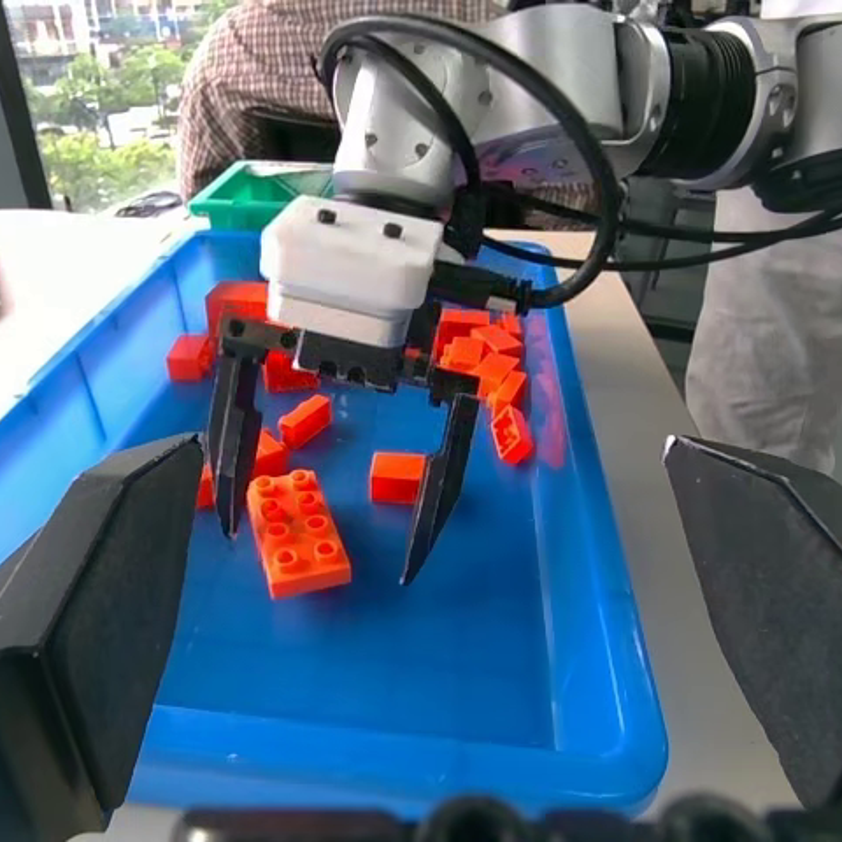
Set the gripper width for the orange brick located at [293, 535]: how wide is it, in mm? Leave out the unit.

30

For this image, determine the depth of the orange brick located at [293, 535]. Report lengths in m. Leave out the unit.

0.265

